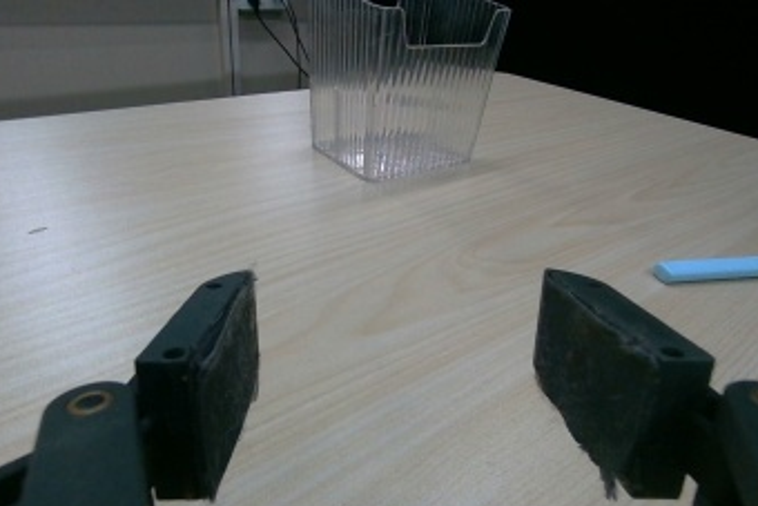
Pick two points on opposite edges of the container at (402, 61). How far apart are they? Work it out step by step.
True span ≈ 12.0 cm
Edge pixels: (311, 90), (487, 90)
Span in pixels = 487 - 311 = 176 px
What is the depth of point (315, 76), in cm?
32.9
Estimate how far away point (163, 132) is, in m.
0.37
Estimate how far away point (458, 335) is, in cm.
19.7
